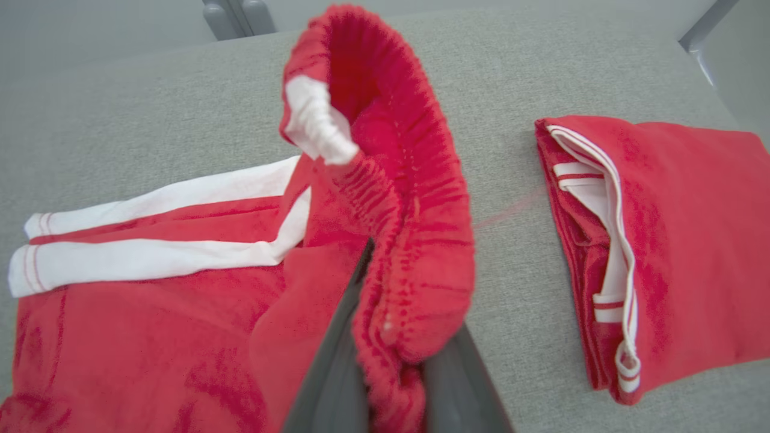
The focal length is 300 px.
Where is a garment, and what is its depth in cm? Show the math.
Location: (659, 185)
Endpoints: (647, 123), (702, 370)
Apparent span = sqrt((702 - 647)^2 + (370 - 123)^2) = 253 px
True span: about 16.0 cm
Depth = focal length * true span / apparent span = 300 * 16.0 / 253 = 19.0 cm
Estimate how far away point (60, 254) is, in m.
0.177
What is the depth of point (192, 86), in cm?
25.1
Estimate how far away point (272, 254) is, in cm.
17.8
